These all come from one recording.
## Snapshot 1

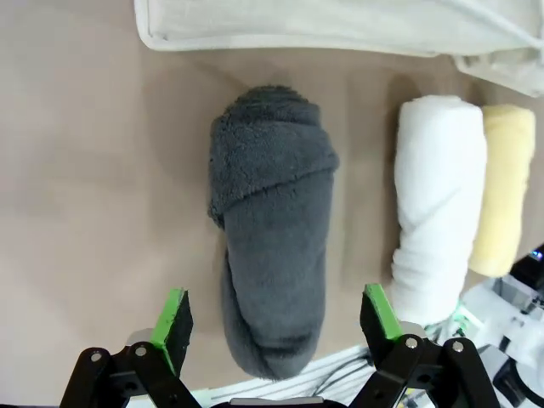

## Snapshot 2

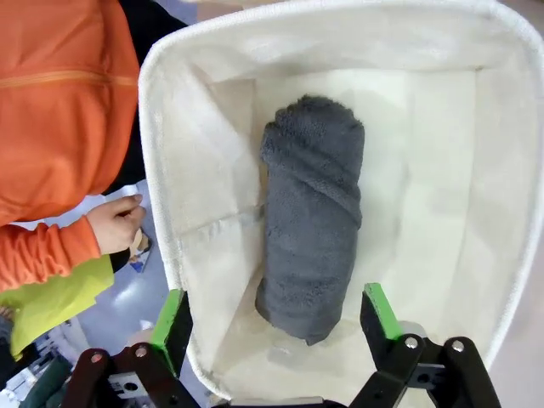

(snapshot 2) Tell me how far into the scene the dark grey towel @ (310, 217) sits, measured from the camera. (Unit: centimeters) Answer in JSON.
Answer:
{"result_cm": 21.1}
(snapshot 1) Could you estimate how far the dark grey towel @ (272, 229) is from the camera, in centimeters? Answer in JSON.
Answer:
{"result_cm": 17.5}
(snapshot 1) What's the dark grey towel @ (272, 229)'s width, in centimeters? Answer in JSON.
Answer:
{"result_cm": 6.5}
